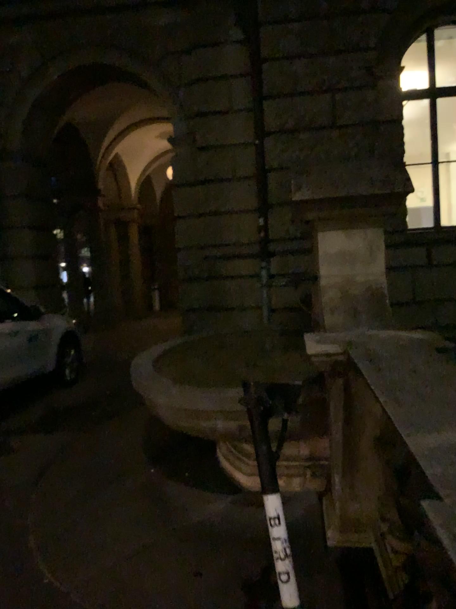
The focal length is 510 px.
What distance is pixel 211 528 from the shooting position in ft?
9.48

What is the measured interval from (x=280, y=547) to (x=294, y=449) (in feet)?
6.39

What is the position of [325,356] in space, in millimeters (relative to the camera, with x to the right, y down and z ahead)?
(487, 292, 2525)

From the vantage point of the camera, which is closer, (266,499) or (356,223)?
(266,499)

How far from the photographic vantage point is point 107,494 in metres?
3.39

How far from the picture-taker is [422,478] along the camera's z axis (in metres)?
1.82

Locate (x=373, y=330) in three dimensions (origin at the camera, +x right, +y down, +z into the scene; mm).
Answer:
(758, 170, 2648)

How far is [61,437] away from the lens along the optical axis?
4617mm

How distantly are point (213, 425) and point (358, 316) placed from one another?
1107 millimetres

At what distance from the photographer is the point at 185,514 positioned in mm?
3078

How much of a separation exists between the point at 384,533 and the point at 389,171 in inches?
84.6

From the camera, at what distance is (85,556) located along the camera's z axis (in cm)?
267

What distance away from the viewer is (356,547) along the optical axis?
244cm

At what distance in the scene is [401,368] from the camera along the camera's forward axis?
1.87m

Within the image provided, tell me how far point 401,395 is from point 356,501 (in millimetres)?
1119

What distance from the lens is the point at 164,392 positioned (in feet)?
10.1

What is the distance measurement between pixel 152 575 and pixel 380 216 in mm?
2371

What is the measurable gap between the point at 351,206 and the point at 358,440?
145 cm

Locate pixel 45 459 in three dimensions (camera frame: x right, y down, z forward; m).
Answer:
(-1.47, 1.30, 4.12)
